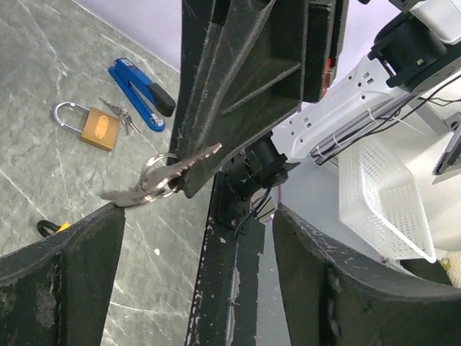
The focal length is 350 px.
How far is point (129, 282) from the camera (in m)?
0.469
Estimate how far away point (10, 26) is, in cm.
57.5
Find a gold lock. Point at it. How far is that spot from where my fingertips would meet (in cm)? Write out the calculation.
Where the fingertips would meet: pixel (197, 209), depth ≈ 14.9 cm
Gold lock: pixel (98, 133), depth ≈ 54.8 cm
Forward = object depth − fingertip depth = 54.8 − 14.9 = 39.9 cm
Right of the fingertips ≈ -17.0 cm
Down from the fingertips ≈ -7.1 cm
Total distance = √(forward² + right² + down²) = √(39.9² + (-17.0)² + (-7.1)²) = 43.9 cm
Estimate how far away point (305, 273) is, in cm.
9.7
